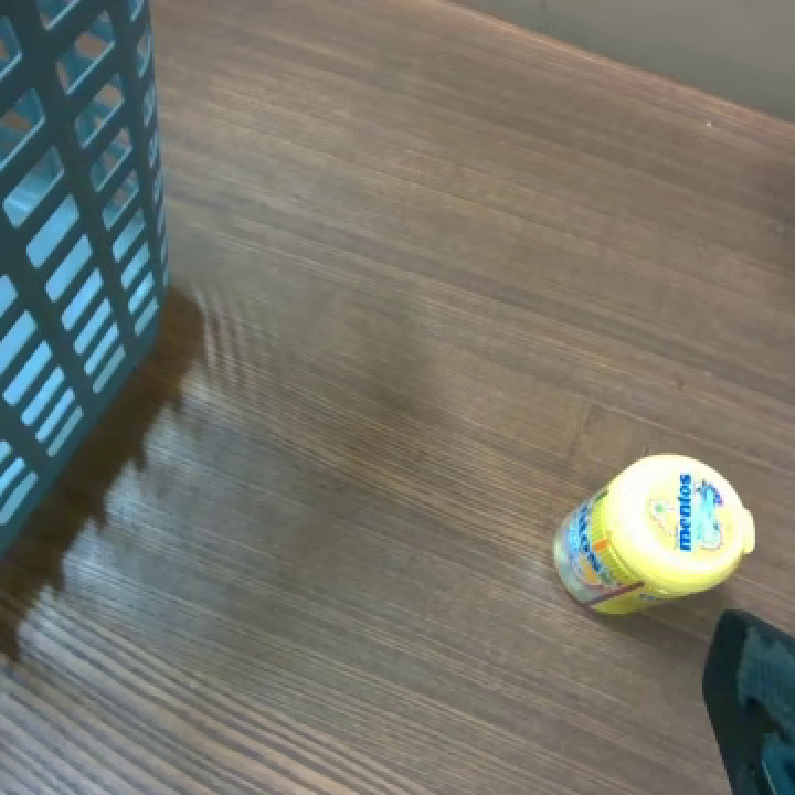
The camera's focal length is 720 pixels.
the yellow can seen at (654, 539) offset from gripper (L/R): 12.2 cm to the right
